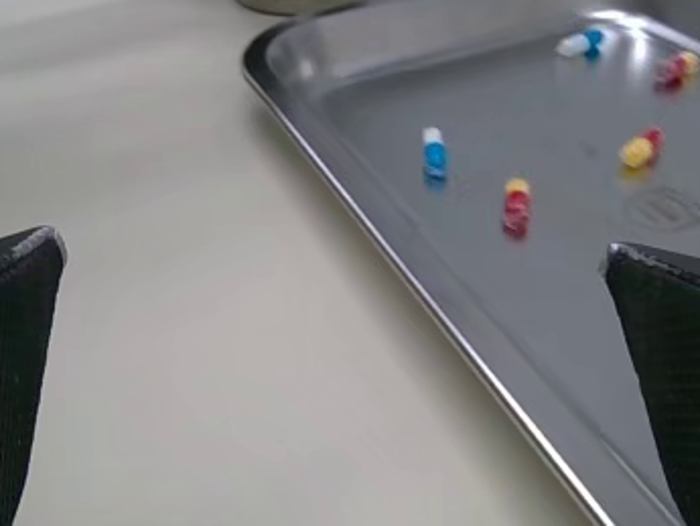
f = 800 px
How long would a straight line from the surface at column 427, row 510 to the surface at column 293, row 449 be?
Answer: 0.035 m.
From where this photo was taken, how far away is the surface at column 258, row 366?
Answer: 0.215 m.
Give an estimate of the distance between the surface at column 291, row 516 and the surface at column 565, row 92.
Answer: 0.220 m.
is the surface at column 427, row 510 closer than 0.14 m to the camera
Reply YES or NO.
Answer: NO.
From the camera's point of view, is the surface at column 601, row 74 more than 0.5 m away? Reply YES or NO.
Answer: NO.
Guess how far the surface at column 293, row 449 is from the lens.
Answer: 0.193 m.
